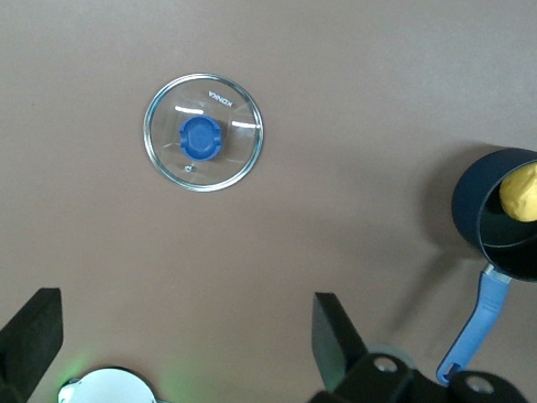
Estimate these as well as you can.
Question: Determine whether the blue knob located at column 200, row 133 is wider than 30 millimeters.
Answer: yes

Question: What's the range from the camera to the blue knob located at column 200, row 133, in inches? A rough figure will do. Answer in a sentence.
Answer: The blue knob located at column 200, row 133 sits 22 inches from the camera.

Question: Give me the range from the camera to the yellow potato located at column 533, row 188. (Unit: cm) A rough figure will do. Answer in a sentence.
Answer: In camera coordinates, the yellow potato located at column 533, row 188 has a depth of 56 centimeters.

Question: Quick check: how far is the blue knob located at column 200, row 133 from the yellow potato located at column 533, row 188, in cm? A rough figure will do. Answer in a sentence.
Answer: The distance separating the blue knob located at column 200, row 133 and the yellow potato located at column 533, row 188 is roughly 45 centimeters.

